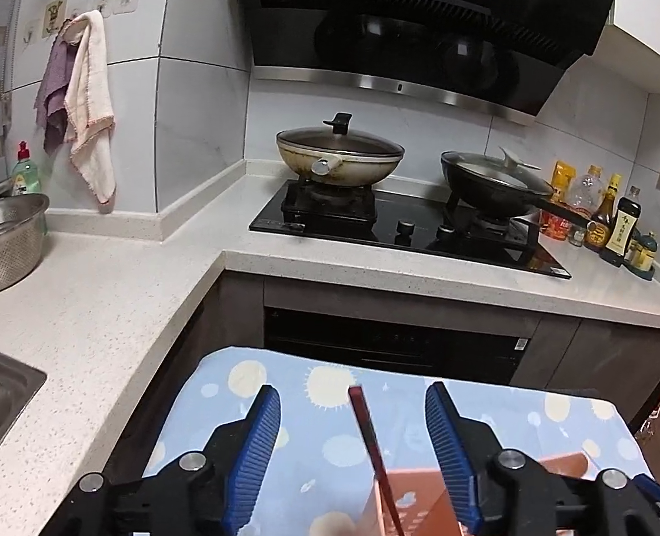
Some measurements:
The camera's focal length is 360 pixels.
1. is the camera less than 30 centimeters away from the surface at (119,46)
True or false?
False
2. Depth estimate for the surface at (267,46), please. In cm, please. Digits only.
89.4
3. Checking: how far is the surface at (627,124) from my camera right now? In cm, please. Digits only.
94.2
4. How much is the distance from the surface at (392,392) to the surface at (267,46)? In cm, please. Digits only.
96.0
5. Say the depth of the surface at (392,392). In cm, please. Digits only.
43.2
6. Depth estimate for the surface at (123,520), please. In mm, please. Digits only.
59
